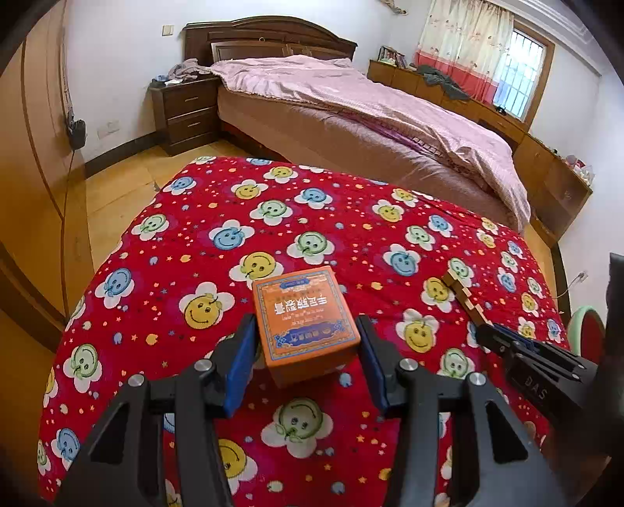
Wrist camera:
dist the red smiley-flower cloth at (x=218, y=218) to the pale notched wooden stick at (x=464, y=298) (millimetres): 246
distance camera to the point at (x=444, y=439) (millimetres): 109
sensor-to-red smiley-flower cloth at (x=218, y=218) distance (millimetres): 218
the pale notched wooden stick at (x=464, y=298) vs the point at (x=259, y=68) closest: pale notched wooden stick at (x=464, y=298)
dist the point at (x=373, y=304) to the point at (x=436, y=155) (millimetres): 803
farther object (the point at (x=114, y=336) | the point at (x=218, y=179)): point at (x=218, y=179)
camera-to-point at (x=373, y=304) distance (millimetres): 179
